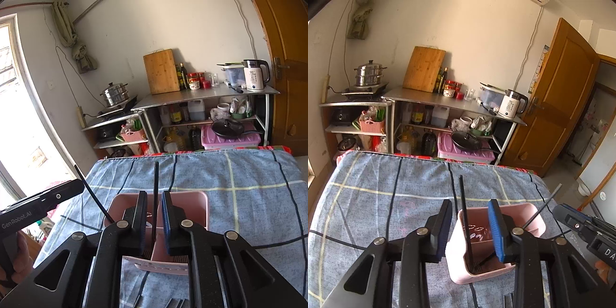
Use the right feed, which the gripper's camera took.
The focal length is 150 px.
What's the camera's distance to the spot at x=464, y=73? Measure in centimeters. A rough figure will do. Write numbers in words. One hundred thirty-one centimetres.
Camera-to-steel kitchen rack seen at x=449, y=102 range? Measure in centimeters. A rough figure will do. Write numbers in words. One hundred fourteen centimetres.
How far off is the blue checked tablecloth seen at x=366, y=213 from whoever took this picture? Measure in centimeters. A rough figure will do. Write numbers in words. Twenty-seven centimetres.
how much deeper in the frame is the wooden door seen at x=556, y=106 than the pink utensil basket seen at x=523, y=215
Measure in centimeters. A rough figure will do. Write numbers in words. Ninety-nine centimetres.
